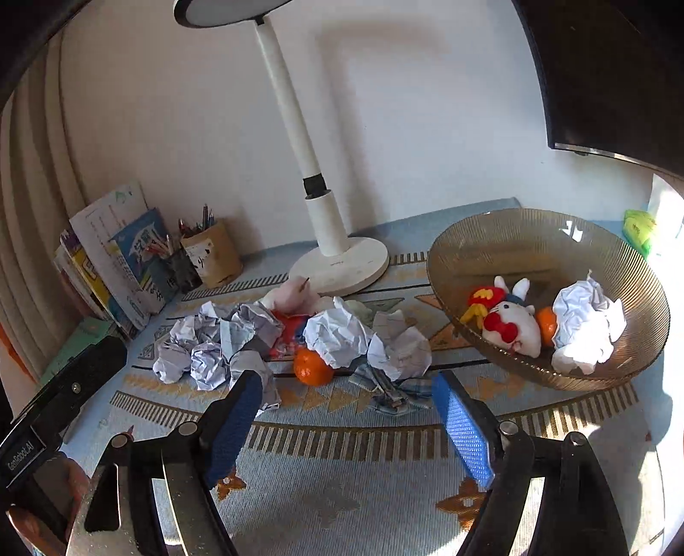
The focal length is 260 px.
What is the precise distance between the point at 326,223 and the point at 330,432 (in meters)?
0.31

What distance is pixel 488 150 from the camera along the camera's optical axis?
372mm

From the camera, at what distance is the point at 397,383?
0.22 m

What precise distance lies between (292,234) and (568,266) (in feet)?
1.60

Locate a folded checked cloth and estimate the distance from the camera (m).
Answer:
(392,392), 0.202 m

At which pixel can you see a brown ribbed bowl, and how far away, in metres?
[514, 240], 0.300 metres

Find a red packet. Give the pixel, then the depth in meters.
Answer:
(291, 332), 0.281 meters

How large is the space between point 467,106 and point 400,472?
0.50 m

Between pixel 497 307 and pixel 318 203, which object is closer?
pixel 497 307

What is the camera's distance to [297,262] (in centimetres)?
45.6

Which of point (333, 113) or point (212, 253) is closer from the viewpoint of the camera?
point (333, 113)

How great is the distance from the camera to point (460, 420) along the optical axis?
3.06 inches

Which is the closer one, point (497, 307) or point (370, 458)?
point (370, 458)

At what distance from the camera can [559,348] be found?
0.521 feet

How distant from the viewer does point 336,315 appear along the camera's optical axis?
0.23 m

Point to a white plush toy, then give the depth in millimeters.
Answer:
(512, 328), 185 millimeters

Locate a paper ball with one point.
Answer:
[585, 323]

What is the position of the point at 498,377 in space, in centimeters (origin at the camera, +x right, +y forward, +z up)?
(14.2, 19.7, -8.7)

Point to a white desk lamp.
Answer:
(340, 265)

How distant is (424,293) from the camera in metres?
0.32

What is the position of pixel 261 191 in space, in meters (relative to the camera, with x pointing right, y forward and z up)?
(-0.159, 0.491, 0.174)

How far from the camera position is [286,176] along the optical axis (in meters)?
0.47

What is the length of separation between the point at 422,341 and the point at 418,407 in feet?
0.19
